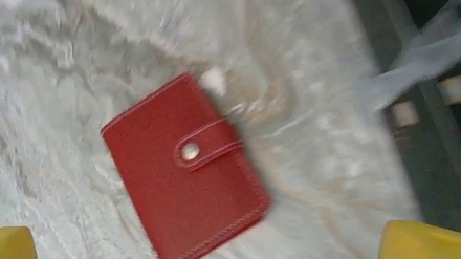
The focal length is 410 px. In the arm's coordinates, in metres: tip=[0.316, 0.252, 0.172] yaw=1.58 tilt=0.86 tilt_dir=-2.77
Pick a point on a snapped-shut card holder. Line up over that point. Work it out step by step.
Snapped-shut card holder: pixel (187, 198)
Spot straight below the gripper: (314, 236)
Gap right in the image ≈ -0.070 m
Gap up in the image ≈ 0.023 m
Image right, in the arm's axes = (cos(yaw), sin(yaw)) = (cos(1.58), sin(1.58)) = (-0.009, 1.000)
Image up, in the arm's axes = (-sin(yaw), cos(yaw)) = (-1.000, -0.009)
Move = gap right × image right + gap up × image up = -0.070 × (-0.009, 1.000) + 0.023 × (-1.000, -0.009) = (-0.022, -0.070) m
Target = tip + move = (0.316, 0.252) + (-0.022, -0.070) = (0.294, 0.182) m
Distance to move = √((-0.022)² + (-0.070)²) = 0.073 m
Lined up to begin with (within 0.02 m)? 0.073 ≥ 0.02, so no
